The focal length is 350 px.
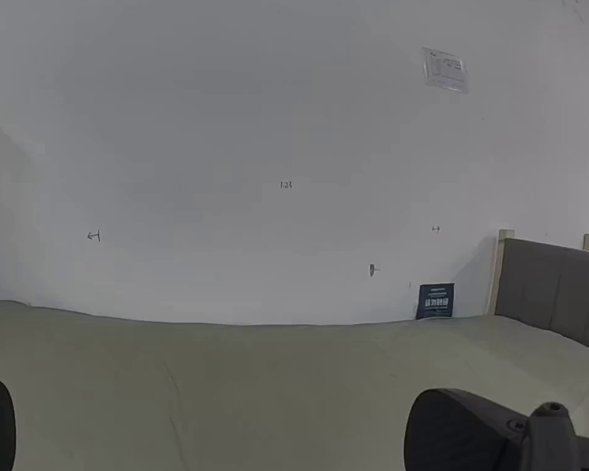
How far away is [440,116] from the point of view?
128.3cm

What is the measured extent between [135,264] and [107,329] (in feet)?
0.81

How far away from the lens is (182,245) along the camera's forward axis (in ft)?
3.61

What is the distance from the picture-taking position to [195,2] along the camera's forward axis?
1.02m

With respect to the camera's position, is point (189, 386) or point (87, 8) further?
point (87, 8)

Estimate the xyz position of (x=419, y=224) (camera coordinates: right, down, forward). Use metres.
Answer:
(0.480, -0.038, 1.299)

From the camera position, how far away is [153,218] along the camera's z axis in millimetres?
1070

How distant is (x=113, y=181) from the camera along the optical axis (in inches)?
40.38

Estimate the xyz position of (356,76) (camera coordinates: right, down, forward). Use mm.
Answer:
(246, -568, 1187)

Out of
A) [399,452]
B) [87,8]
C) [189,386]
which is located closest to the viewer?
[399,452]

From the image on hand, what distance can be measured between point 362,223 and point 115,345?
0.89m

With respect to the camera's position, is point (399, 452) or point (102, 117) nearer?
point (399, 452)

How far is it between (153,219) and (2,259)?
0.61m

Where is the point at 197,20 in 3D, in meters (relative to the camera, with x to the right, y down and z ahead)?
(-0.305, -0.751, 1.032)

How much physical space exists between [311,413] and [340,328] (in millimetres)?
534

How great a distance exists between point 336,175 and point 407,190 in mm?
292

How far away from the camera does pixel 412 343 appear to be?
3.379 feet

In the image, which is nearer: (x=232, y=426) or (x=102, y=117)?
(x=232, y=426)

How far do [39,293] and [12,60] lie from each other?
0.89 m

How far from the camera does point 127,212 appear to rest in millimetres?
1047

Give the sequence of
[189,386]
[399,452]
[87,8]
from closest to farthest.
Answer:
[399,452]
[189,386]
[87,8]

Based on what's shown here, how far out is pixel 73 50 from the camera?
937 mm

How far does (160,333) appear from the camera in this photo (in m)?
0.95
